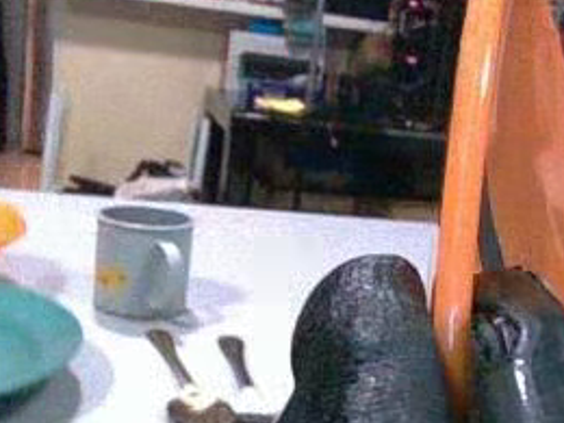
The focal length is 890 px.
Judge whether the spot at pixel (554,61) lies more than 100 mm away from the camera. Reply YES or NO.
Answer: YES
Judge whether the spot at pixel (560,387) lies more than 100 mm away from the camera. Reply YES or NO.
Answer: NO
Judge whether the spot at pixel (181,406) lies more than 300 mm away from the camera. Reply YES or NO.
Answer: YES
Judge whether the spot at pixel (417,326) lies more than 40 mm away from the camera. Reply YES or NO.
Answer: YES
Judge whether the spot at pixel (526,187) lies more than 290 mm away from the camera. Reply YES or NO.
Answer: NO
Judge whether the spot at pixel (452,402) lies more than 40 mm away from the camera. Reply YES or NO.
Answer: YES
